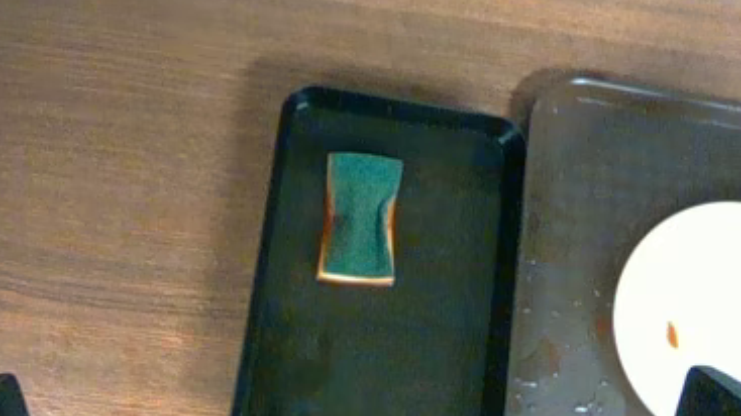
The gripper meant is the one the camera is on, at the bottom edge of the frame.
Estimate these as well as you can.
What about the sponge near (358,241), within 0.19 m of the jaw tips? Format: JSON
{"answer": false}
